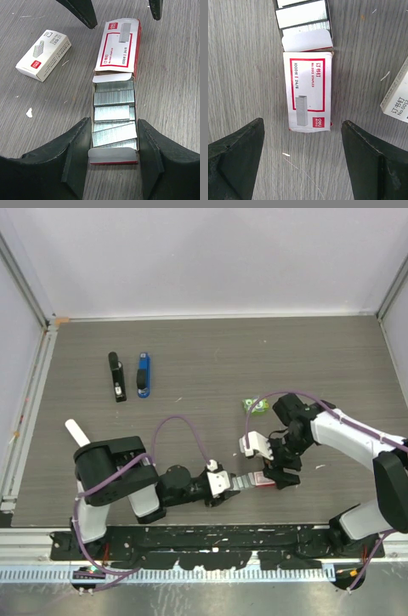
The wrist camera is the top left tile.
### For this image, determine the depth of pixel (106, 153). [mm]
134mm.

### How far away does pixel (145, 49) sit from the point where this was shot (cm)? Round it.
19cm.

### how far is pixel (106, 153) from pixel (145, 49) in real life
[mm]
116mm.

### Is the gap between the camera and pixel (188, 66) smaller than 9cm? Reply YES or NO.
NO.

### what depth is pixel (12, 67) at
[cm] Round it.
22cm.

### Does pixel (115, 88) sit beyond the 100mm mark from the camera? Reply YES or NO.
YES.

